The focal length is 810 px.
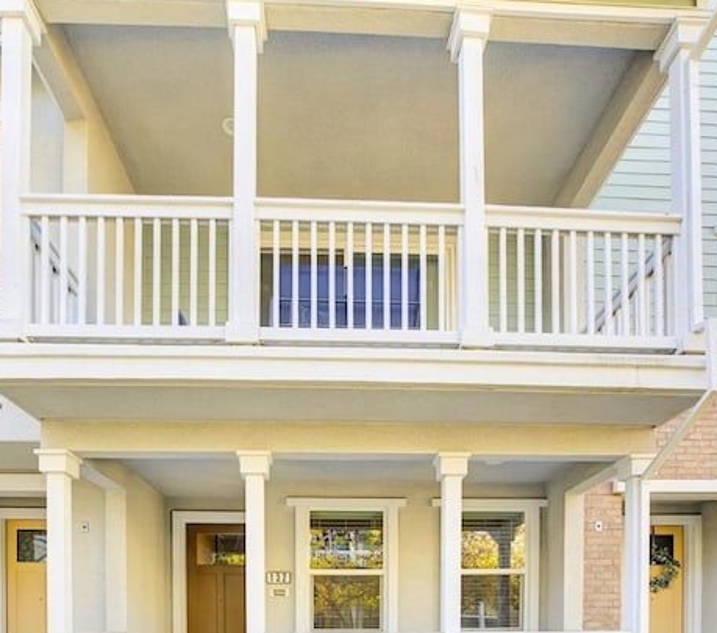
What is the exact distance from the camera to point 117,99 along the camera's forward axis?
22.3 ft

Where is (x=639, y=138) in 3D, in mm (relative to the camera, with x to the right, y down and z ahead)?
(3070, -1939, 9068)

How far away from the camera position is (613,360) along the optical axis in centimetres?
548

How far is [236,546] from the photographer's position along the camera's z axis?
8.80 metres

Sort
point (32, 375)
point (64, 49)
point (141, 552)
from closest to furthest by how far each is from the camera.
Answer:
1. point (32, 375)
2. point (64, 49)
3. point (141, 552)

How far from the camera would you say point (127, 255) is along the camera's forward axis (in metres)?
7.71

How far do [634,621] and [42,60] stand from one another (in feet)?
19.6

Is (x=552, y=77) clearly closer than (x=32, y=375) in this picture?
No

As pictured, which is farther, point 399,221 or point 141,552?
point 141,552

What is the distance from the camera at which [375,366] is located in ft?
17.6

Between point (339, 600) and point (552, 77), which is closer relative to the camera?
point (552, 77)

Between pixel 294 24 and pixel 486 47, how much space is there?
5.06ft

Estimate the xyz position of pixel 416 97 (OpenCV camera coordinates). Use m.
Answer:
(0.48, -1.81, 6.85)

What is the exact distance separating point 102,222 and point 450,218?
2347 mm

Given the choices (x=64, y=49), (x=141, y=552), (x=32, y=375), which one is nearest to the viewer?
(x=32, y=375)

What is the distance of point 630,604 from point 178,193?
18.6 ft

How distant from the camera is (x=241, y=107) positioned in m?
5.47

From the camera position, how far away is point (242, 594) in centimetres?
872

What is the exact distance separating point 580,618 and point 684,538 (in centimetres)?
285

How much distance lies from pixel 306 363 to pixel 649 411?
2522mm

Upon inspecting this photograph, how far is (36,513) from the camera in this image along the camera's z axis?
336 inches

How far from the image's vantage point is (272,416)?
228 inches

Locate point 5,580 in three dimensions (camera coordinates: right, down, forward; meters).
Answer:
(-3.83, 2.86, 8.58)
